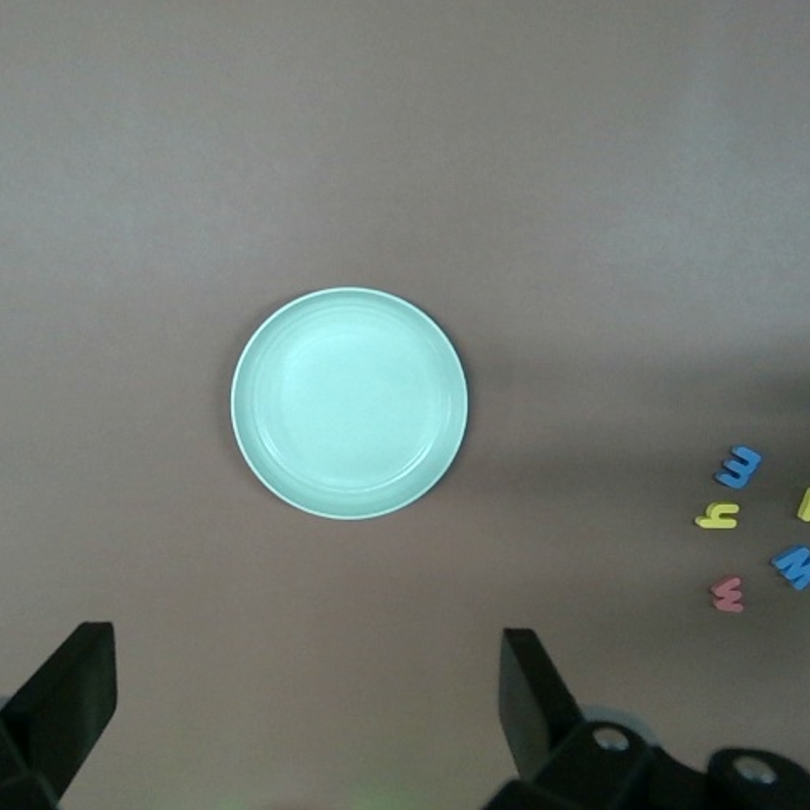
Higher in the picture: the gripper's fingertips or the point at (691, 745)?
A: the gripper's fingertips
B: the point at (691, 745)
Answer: A
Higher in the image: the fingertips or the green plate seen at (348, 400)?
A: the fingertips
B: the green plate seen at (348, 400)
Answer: B
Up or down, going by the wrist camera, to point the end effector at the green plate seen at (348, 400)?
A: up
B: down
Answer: A
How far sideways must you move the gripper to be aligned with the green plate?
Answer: 0.7 centimetres to the right
